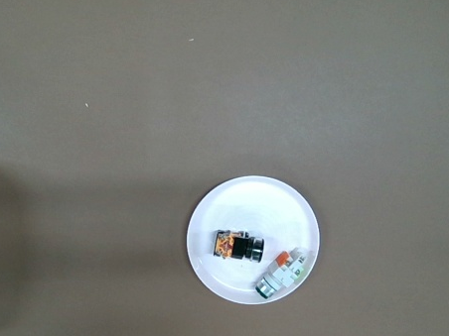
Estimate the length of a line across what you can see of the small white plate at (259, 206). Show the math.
Real size ≈ 18.6 cm
Edges: (187, 240), (319, 240)
Apparent size = 319 - 187 = 132 px
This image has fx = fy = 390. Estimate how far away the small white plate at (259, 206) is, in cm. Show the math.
Distance from the camera = focal length · real size / apparent size = 390 · 18.6 / 132 = 55.0 cm
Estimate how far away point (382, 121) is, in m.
0.52
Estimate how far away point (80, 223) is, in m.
0.56
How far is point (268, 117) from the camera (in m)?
0.52
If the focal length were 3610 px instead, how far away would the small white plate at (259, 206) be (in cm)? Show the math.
Distance from the camera = focal length · real size / apparent size = 3610 · 18.6 / 132 = 508.7 cm
